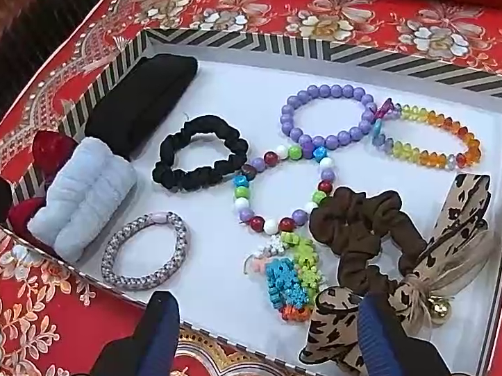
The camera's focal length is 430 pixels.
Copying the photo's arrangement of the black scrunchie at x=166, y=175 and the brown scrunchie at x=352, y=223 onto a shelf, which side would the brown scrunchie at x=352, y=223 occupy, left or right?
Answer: Right.
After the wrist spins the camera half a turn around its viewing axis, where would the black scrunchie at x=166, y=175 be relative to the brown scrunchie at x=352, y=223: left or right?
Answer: Right.
